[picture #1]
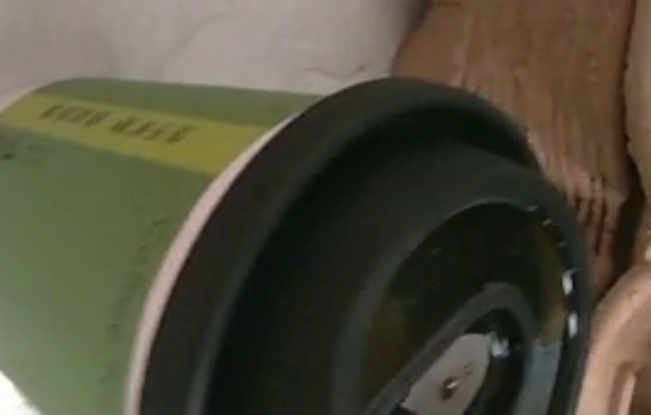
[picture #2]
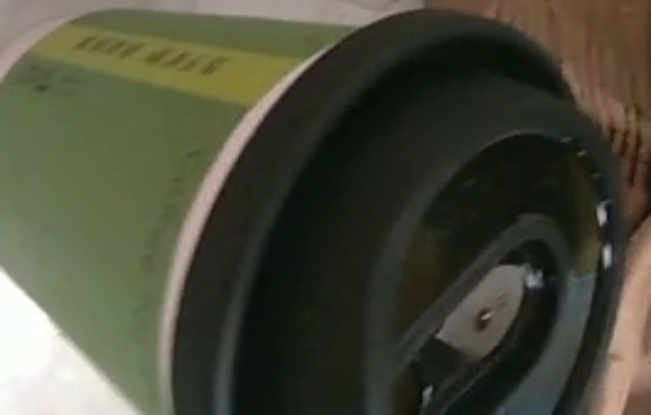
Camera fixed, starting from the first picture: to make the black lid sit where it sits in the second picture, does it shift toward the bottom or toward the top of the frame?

toward the top

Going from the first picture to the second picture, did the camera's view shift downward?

yes

